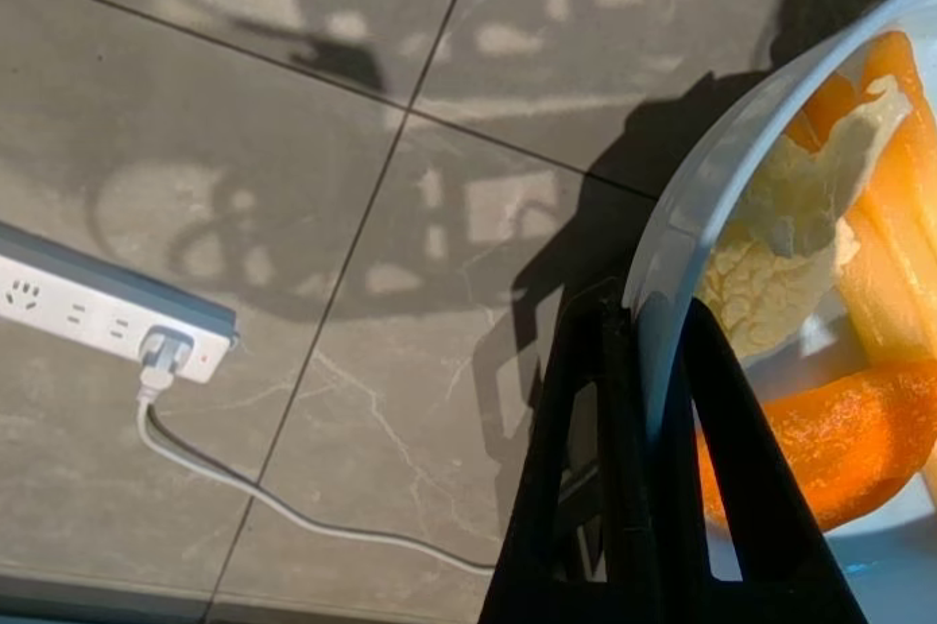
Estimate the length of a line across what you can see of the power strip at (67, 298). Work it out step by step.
True span: about 6.2 cm
Edges: (55, 335), (83, 254)
Apparent span = sqrt((83 - 55)^2 + (335 - 254)^2) = 86 px
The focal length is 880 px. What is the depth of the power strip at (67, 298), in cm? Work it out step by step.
Depth = focal length * true span / apparent span = 880 * 6.2 / 86 = 63.4 cm
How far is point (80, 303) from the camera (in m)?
0.619
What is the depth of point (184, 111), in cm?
56.8
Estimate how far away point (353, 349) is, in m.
0.729
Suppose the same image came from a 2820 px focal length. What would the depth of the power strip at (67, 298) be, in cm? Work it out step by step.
Depth = focal length * true span / apparent span = 2820 * 6.2 / 86 = 203.3 cm
